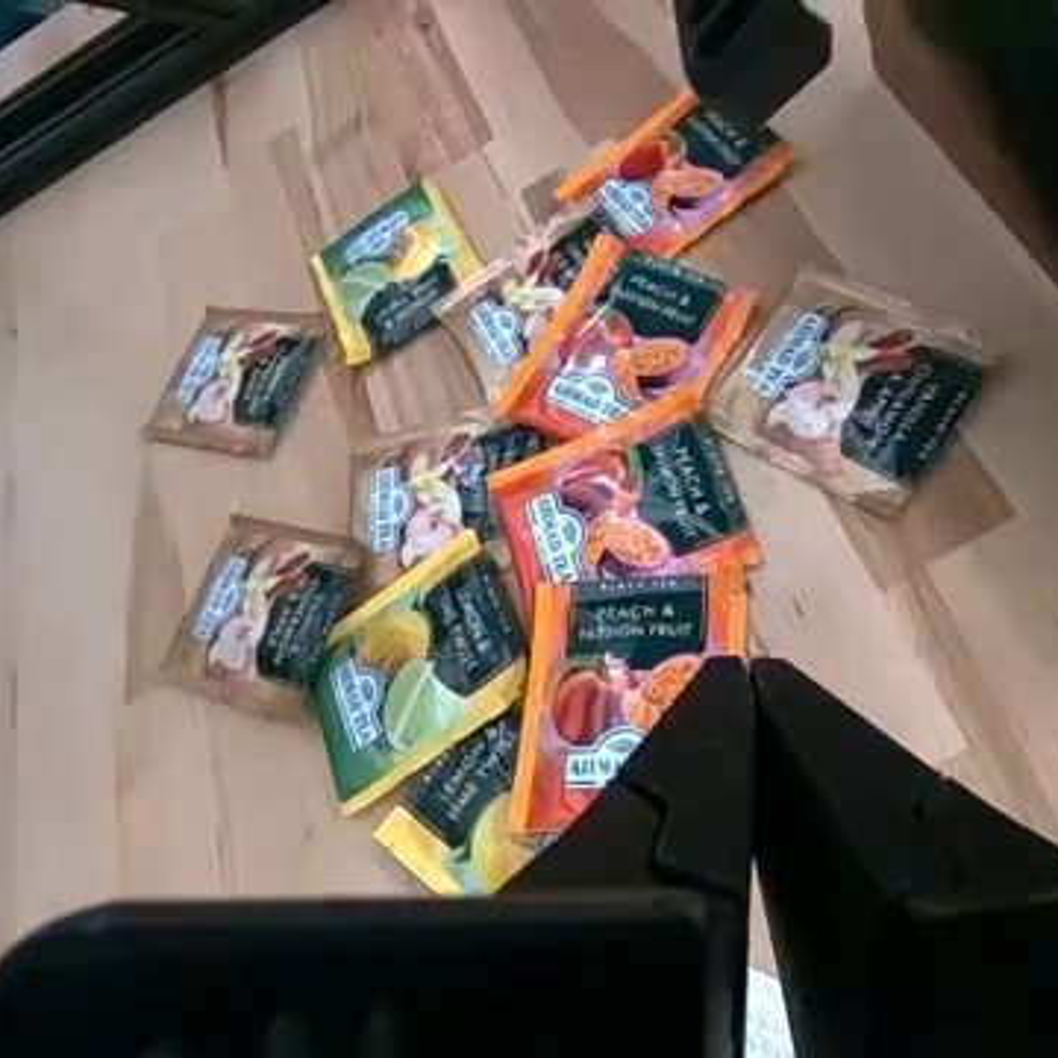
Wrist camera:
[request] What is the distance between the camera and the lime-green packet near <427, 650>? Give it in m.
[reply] 0.303 m
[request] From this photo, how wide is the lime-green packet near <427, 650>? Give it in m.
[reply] 0.074 m
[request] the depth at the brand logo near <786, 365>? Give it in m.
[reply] 0.306 m
